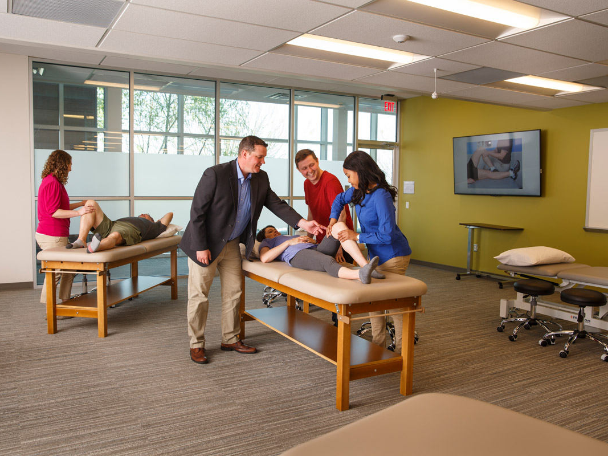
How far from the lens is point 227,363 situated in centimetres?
323

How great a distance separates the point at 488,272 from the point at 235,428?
5.09 metres

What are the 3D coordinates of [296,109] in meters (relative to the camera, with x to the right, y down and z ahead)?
(-0.11, -1.70, 6.89)

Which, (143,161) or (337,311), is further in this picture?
(143,161)

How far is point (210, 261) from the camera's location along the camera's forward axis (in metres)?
3.23

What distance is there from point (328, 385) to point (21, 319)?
2.91m

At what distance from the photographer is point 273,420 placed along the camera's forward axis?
7.98 ft

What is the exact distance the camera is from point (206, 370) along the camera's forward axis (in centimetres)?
309

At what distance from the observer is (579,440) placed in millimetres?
852

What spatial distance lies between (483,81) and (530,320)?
223 centimetres

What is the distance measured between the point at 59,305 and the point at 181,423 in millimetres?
2061

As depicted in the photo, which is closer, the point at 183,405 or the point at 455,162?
the point at 183,405

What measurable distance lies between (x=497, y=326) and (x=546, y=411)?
5.44 feet

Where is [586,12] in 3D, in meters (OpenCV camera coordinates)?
(1.61, -1.22, 2.74)

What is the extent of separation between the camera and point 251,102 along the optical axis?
6542mm

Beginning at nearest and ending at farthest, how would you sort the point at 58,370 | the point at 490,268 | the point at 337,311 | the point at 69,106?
the point at 337,311, the point at 58,370, the point at 69,106, the point at 490,268

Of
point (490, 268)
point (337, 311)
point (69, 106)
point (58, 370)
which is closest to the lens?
point (337, 311)

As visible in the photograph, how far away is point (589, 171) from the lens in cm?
548

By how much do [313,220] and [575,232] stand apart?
350cm

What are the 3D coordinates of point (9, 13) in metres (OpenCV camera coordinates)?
(-1.79, -1.30, 2.89)

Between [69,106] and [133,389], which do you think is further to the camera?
[69,106]

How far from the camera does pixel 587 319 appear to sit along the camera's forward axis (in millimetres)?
3778

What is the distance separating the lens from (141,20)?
3.00 meters
